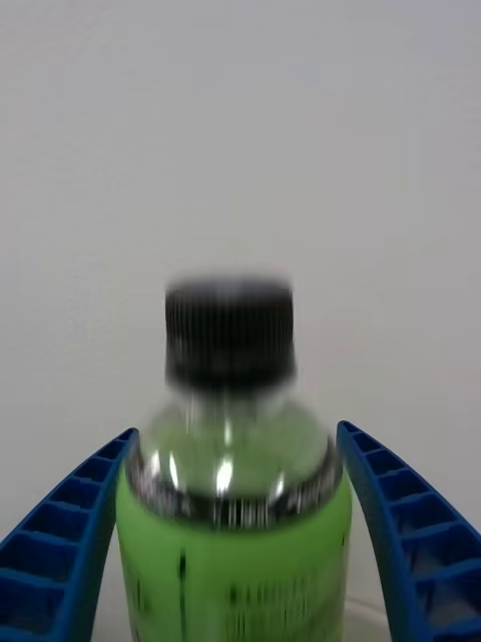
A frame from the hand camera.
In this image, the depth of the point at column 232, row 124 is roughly 24 centimeters.
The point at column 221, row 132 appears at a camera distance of 24 centimeters.
